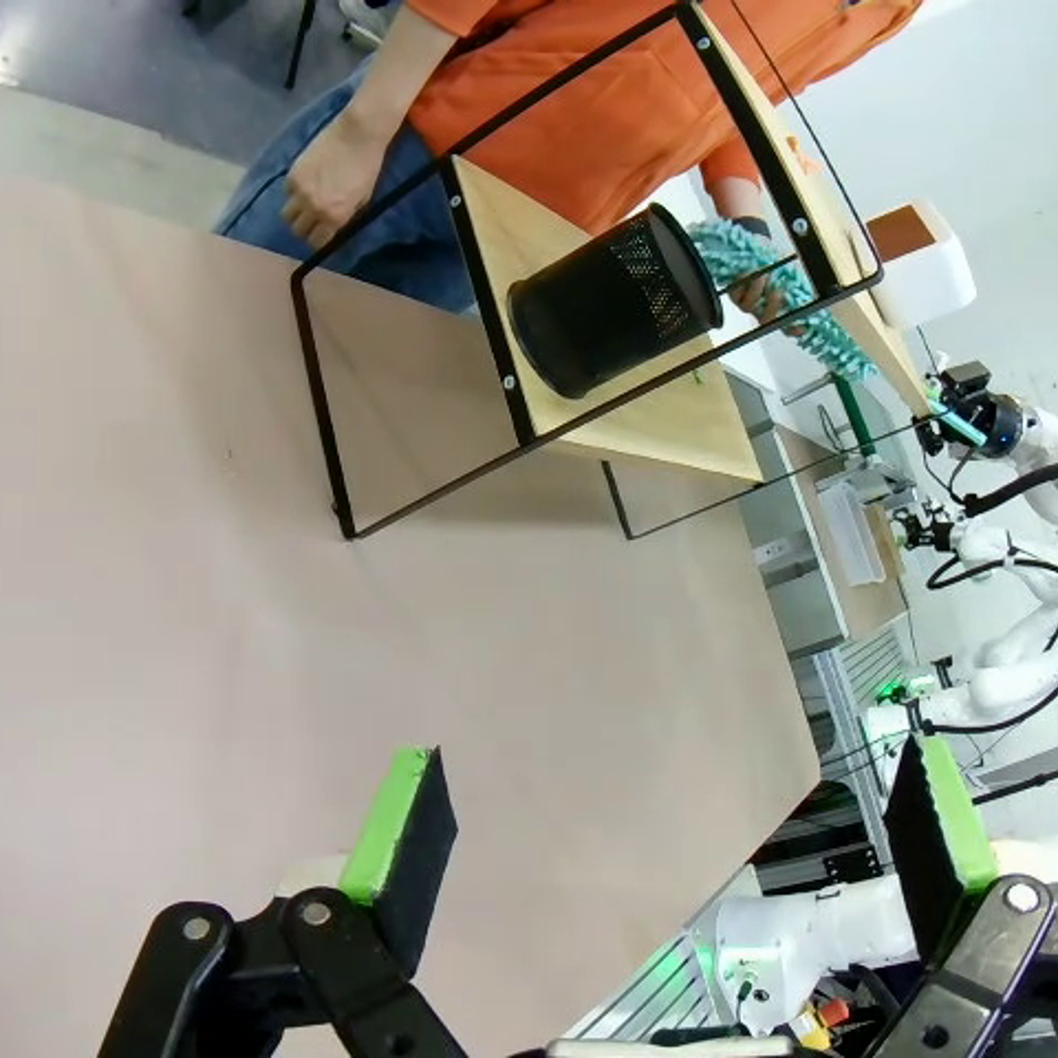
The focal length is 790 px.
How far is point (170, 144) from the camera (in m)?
1.24
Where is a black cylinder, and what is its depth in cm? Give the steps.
Position in the image: (633, 292)
Edges: (521, 350), (699, 258)
Size in pixels = √((699 − 521)² + (350 − 258)²) = 200 px
Physical size ≈ 10.9 cm
Depth = focal length × physical size ÷ size in pixels = 790 × 10.9 ÷ 200 = 43.1 cm
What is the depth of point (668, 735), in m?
0.89
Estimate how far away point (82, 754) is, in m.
0.32
